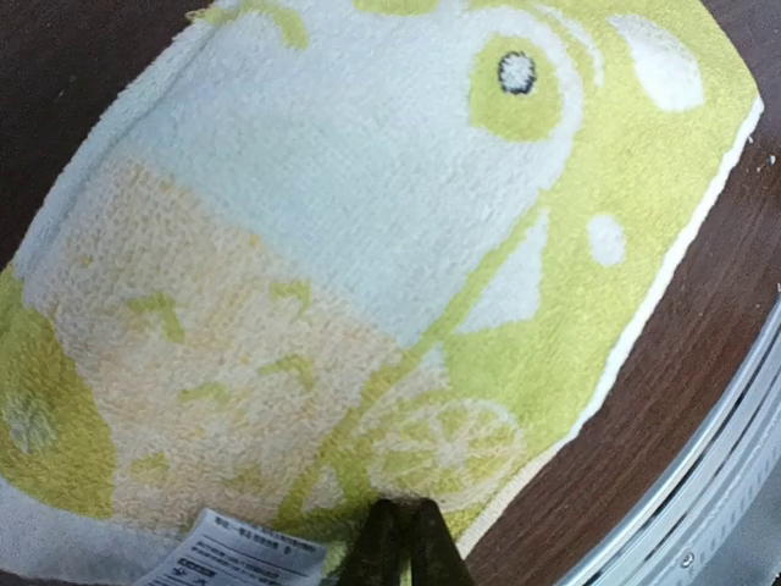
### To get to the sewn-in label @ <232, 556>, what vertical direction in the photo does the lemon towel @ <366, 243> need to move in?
down

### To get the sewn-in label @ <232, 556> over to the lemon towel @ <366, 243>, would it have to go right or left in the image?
right

